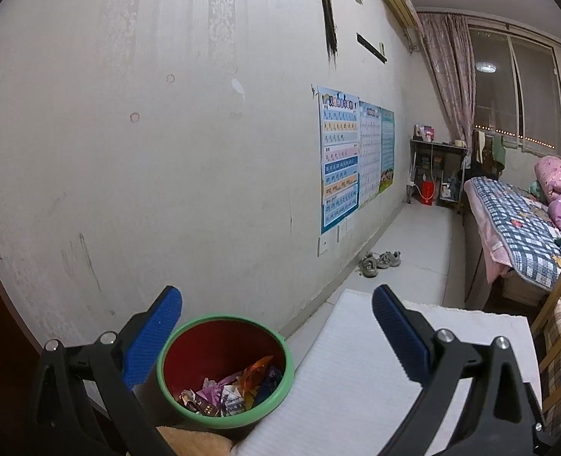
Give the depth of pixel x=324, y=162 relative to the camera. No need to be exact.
87 centimeters
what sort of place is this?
it looks like a lived-in room in a home, with a bed near a window.
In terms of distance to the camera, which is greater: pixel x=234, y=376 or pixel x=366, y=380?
Pixel x=234, y=376
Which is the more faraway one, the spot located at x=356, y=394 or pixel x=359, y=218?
Pixel x=359, y=218
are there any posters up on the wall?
yes, there are a few posters on the wall.
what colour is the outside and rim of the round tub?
green
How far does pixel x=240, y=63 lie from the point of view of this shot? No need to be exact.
47 centimeters
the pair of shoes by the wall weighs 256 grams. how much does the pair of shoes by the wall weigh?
the pair weighs 256 grams.
